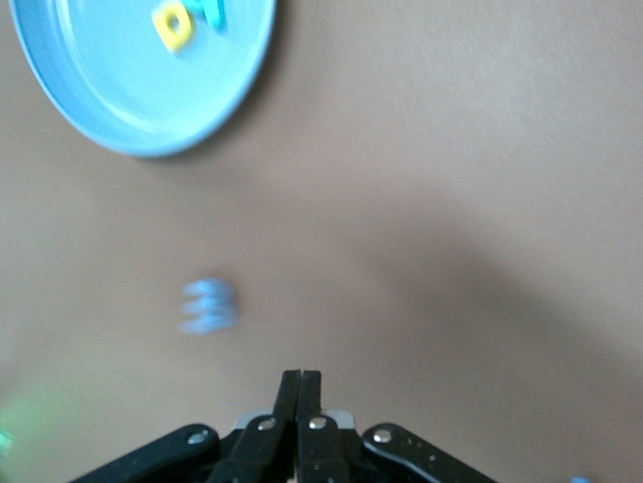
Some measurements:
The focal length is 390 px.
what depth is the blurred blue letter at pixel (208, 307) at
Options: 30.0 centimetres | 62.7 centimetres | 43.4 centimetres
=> 30.0 centimetres
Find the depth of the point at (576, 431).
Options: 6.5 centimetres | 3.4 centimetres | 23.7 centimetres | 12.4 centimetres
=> 23.7 centimetres
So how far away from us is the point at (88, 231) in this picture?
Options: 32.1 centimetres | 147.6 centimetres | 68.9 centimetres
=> 32.1 centimetres
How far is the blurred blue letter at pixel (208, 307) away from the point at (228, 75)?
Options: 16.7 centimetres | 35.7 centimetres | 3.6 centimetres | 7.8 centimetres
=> 16.7 centimetres
